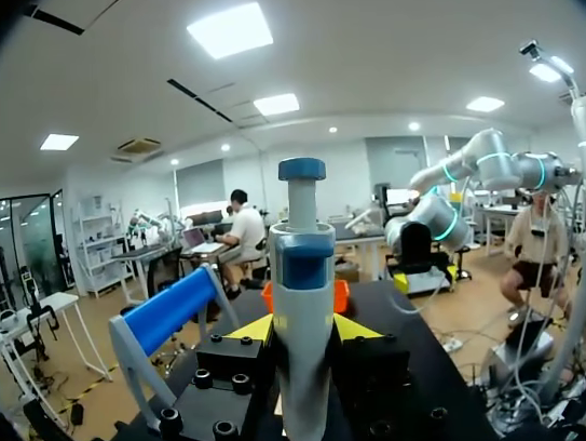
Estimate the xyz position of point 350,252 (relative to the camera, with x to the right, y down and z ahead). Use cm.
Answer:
(109.4, 60.7, 426.8)

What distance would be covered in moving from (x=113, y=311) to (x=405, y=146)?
6964mm

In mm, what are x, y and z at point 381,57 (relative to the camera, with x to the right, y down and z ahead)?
(967, -1842, 1957)

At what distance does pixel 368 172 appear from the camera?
17.601 feet

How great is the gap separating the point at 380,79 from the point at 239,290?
3408mm

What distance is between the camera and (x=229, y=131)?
399.1 cm

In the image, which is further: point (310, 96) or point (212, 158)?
point (212, 158)

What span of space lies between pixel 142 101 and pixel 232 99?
1.24 meters

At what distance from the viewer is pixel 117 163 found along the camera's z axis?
3.95 m

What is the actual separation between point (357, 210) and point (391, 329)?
16.138 feet

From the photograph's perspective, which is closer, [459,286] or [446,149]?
[459,286]

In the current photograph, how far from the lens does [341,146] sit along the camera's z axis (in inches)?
212.02

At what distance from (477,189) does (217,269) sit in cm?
584.2

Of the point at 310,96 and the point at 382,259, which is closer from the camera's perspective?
the point at 310,96

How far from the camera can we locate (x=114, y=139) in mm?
2743

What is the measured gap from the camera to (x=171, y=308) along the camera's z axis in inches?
12.90

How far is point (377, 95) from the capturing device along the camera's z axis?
3030mm

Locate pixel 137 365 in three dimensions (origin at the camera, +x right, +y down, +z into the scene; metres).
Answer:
(-0.211, 0.190, 0.207)

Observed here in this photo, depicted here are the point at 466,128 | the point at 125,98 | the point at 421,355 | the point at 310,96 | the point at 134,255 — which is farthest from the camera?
the point at 466,128

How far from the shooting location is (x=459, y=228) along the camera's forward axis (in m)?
0.50

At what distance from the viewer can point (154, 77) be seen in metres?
1.70

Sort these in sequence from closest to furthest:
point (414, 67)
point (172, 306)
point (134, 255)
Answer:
point (172, 306) → point (414, 67) → point (134, 255)

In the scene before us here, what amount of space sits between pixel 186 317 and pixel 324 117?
404.1 cm
